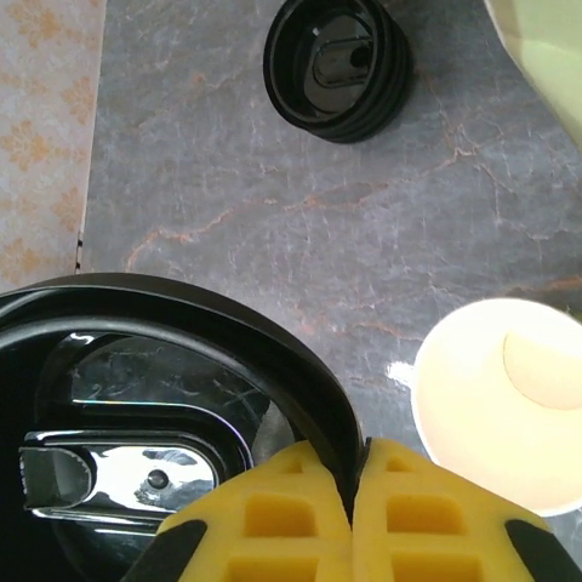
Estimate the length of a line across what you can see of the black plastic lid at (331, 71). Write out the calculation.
Real span ≈ 9.6 cm
Opposite edges: (264, 71), (411, 71)
Span in pixels = 411 - 264 = 147 px
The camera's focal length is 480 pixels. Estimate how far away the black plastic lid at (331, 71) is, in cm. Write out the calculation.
Depth = focal length * real span / span in pixels = 480 * 9.6 / 147 = 31.3 cm
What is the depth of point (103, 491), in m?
0.103
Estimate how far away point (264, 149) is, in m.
0.400
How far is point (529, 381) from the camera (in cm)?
28.7
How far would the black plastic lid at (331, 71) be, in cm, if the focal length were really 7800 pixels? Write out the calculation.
Depth = focal length * real span / span in pixels = 7800 * 9.6 / 147 = 509.4 cm
